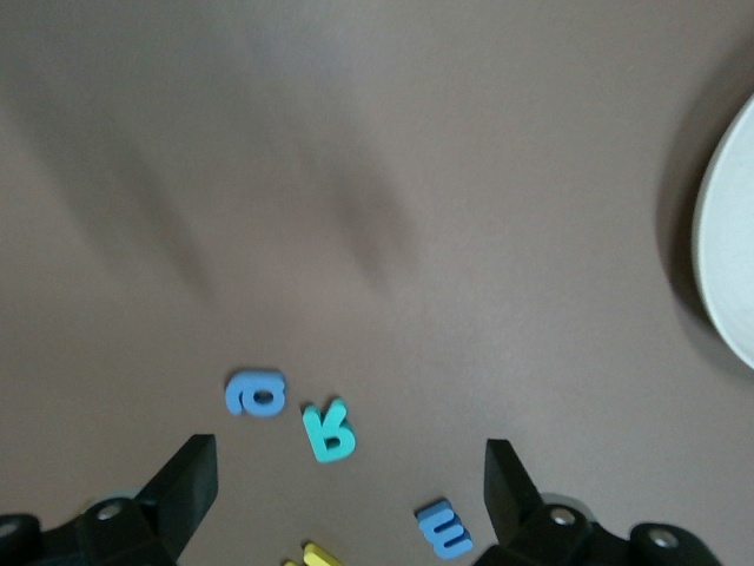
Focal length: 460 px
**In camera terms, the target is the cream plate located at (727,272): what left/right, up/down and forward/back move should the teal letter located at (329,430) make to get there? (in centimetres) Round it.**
22 cm to the right, 9 cm up, 2 cm back

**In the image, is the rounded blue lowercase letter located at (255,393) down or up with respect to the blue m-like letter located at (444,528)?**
up

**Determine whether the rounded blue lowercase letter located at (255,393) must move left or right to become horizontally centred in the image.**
right

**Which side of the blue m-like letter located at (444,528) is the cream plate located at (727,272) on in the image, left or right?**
right

